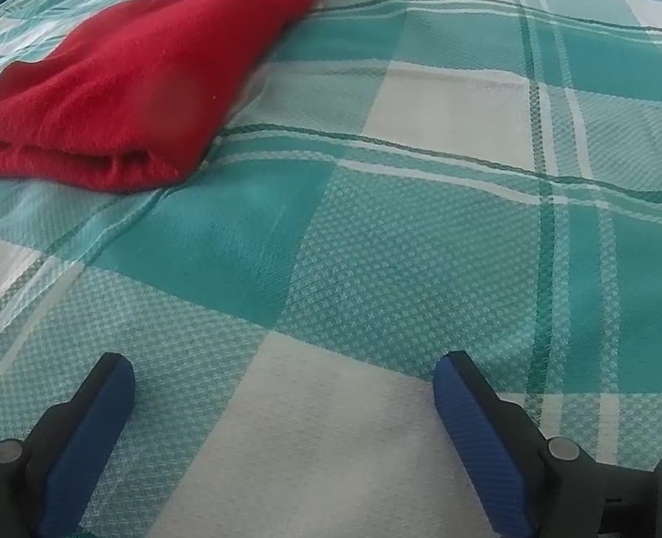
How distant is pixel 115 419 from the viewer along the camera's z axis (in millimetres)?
90

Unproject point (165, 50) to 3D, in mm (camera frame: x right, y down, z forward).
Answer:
(-79, -106, 186)

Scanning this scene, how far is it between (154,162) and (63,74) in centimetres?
9.9

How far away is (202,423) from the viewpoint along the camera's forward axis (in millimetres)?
102

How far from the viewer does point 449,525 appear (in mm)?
82

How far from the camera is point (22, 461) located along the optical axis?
2.35 inches

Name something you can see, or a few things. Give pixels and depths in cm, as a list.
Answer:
- garment [160, 90]: 17.3 cm

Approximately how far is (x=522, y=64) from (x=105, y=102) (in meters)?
0.216

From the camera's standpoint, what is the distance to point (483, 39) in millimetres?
229

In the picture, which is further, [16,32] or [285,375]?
[16,32]

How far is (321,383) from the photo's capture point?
0.359 feet

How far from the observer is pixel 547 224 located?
140 millimetres

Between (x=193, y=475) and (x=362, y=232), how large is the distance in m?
0.090

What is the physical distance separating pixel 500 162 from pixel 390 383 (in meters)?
0.104

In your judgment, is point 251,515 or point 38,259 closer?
point 251,515

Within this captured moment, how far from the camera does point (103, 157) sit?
0.176 metres

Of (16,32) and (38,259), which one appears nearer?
(38,259)

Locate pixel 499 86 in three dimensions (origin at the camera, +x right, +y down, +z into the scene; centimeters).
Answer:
(8.6, -8.9, 19.7)
